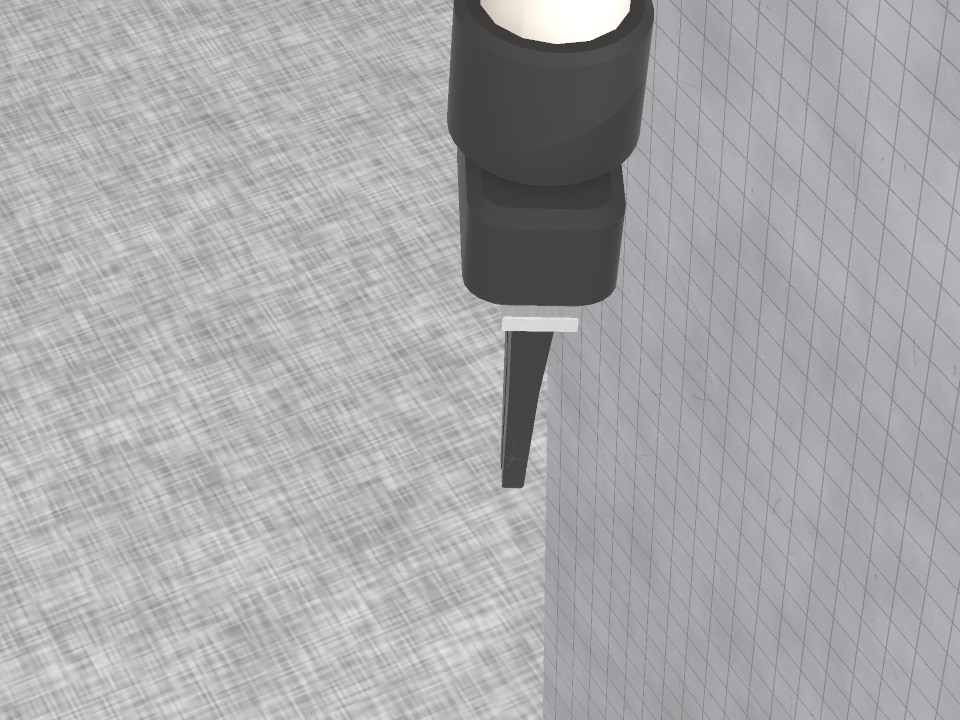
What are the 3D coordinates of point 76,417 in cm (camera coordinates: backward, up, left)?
(-245.5, -5.3, 36.9)

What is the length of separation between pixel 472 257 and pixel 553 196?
0.032m

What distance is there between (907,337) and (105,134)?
5.903 ft

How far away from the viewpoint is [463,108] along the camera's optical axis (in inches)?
31.61

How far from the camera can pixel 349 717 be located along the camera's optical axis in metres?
2.205

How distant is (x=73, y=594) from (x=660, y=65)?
125.4 centimetres

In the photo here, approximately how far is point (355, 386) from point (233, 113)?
42.4 centimetres

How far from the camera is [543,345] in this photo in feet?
2.827

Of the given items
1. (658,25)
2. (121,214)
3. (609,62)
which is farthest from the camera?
(121,214)

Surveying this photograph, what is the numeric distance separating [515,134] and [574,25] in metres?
0.039

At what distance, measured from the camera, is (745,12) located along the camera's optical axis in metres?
1.082

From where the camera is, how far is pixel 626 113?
0.800 meters

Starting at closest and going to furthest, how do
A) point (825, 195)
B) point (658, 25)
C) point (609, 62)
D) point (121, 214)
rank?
point (609, 62) → point (825, 195) → point (658, 25) → point (121, 214)

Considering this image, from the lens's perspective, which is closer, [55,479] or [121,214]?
[55,479]

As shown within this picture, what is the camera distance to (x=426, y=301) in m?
2.564

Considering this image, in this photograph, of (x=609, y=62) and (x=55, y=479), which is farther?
(x=55, y=479)

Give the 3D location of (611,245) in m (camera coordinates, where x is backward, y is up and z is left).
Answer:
(-0.811, 0.035, -0.040)

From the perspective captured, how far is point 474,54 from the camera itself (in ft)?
2.577

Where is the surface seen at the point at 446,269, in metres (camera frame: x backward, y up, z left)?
(-2.596, 0.087, 0.032)

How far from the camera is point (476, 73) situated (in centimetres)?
78.9

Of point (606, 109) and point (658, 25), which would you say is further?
point (658, 25)

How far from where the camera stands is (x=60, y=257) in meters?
2.613

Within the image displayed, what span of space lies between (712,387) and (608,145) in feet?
1.455
